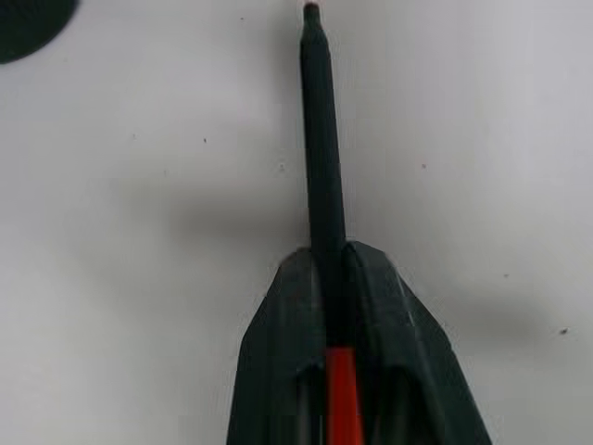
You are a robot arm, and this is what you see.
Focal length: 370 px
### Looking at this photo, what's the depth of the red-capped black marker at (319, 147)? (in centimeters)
9.7 centimeters

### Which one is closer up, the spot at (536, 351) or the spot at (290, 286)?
The spot at (290, 286)

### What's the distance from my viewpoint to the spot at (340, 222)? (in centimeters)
9.6 centimeters

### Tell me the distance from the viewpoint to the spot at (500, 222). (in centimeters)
10.6 centimeters

